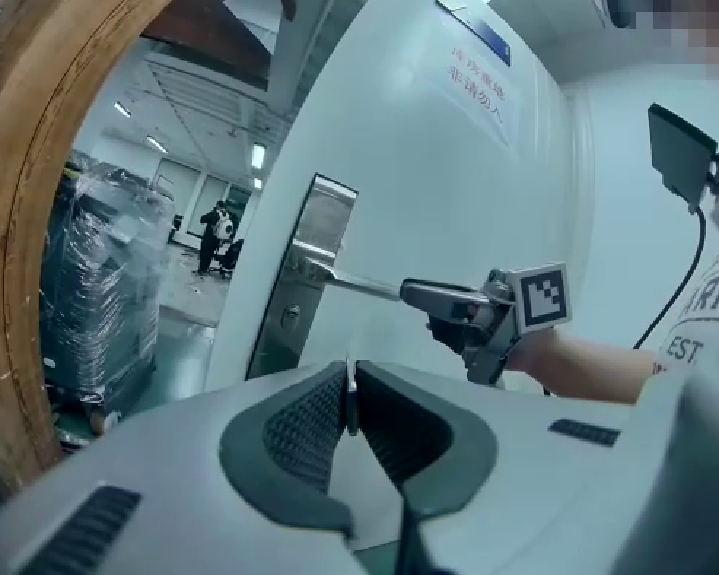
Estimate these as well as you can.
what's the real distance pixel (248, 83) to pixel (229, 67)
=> 25.0cm
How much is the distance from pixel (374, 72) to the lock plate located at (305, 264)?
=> 35.2cm
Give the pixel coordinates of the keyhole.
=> (293, 317)
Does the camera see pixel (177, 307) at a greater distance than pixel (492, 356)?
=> yes
